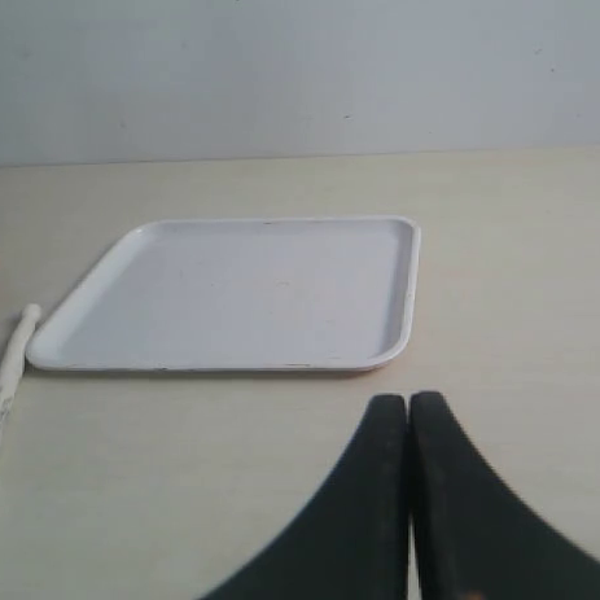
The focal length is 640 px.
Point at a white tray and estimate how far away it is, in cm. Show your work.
Location: (307, 294)
Endpoints: (71, 293), (414, 293)
Apparent size = 414 - 71 = 343 px
Physical size ~ 25.9 cm
Depth = focal length * physical size / apparent size = 640 * 25.9 / 343 = 48.3 cm
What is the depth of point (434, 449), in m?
0.093
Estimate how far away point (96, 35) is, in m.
0.640
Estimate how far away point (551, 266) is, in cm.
48.7
